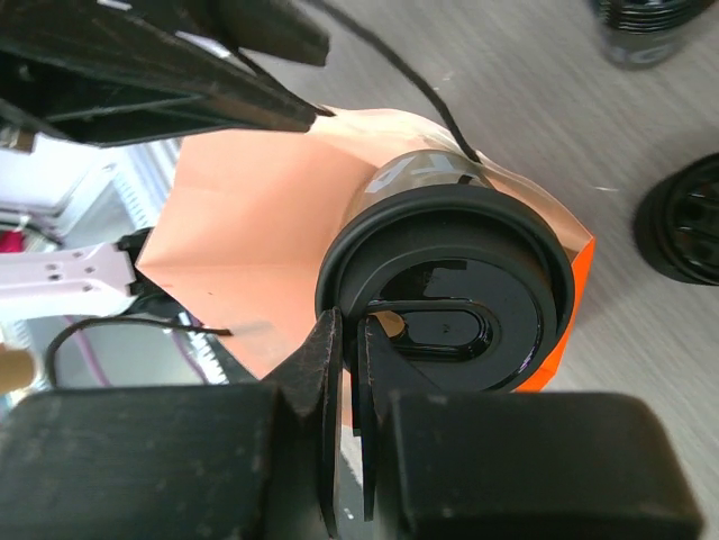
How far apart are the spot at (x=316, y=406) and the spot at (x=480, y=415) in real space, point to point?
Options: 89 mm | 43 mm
43 mm
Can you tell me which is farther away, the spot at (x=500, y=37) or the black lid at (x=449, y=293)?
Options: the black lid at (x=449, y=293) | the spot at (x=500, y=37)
the spot at (x=500, y=37)
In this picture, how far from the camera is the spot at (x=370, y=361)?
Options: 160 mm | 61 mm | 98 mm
98 mm
